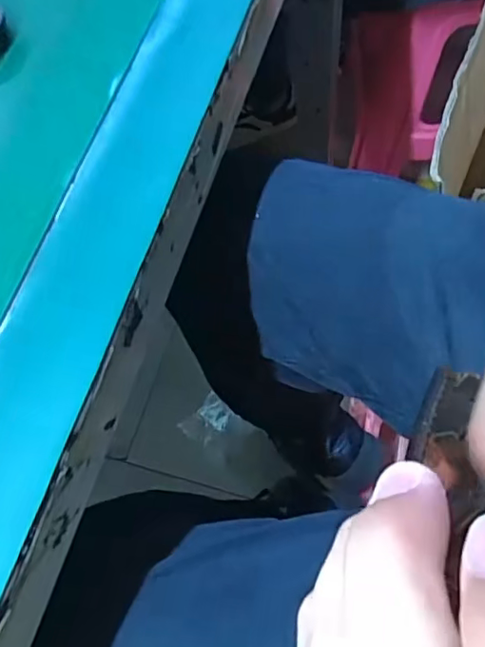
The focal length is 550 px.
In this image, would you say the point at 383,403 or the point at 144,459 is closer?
the point at 383,403

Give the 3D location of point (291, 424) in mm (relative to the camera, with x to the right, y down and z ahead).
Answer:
(70, 134, 740)

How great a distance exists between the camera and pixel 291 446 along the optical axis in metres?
0.767

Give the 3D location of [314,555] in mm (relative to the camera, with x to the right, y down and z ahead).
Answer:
(48, 146, 353)

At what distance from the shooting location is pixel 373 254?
35.7 centimetres

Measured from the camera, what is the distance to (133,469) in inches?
38.31

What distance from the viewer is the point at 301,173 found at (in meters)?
0.404

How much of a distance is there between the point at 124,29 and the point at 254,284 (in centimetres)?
83.3

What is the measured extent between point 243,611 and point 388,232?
24.7 centimetres

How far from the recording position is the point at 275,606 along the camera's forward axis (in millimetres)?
322

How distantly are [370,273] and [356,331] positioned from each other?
0.141ft

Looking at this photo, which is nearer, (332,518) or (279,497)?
(332,518)

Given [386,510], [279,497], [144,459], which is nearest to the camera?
[386,510]

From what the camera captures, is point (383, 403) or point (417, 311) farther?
point (383, 403)

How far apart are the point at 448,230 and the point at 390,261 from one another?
0.047 metres

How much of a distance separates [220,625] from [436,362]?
203mm

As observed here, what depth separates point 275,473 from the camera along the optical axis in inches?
40.58

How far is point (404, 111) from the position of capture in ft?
3.720

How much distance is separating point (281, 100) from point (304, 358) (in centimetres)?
81.3

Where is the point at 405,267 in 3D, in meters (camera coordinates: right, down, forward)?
(0.109, -0.037, 0.351)

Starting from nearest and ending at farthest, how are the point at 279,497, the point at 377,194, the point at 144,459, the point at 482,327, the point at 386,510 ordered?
the point at 386,510 < the point at 482,327 < the point at 377,194 < the point at 279,497 < the point at 144,459

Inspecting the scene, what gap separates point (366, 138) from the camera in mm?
1181

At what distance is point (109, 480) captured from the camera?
0.940m
